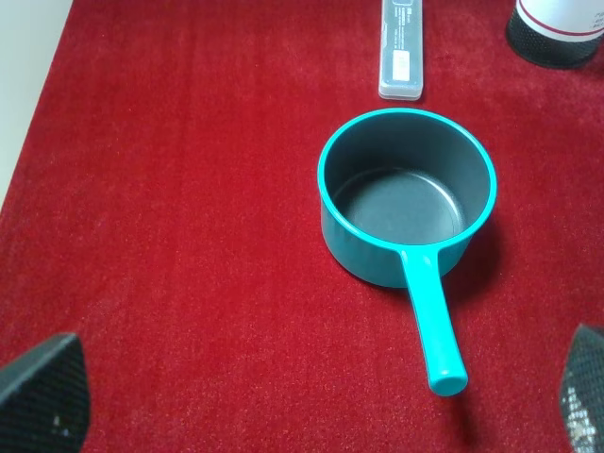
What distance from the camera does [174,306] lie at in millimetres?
380

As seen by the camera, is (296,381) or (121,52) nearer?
(296,381)

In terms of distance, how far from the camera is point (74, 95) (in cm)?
48.5

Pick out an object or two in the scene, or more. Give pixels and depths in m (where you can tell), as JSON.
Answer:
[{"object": "mesh pen cup", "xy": [557, 32]}, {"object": "teal saucepan", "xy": [370, 258], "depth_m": 0.355}, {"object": "red bench", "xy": [190, 237], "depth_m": 0.409}]

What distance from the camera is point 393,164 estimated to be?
436mm

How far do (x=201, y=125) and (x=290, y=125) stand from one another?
0.072m

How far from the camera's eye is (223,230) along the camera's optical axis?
0.412m

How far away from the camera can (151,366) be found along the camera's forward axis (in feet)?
1.179

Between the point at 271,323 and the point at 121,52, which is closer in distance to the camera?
the point at 271,323

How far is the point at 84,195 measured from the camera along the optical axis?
428 millimetres

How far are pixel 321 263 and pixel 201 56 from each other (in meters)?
0.237

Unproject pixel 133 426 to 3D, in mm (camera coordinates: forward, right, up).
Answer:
(111, -33, -38)

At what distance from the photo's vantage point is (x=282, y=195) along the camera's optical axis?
1.410 feet

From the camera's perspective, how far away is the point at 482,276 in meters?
0.394

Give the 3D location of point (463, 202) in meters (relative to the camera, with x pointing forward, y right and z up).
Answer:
(0.406, 0.111, 0.018)

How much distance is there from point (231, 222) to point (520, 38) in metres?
0.302

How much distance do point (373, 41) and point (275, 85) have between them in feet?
0.344
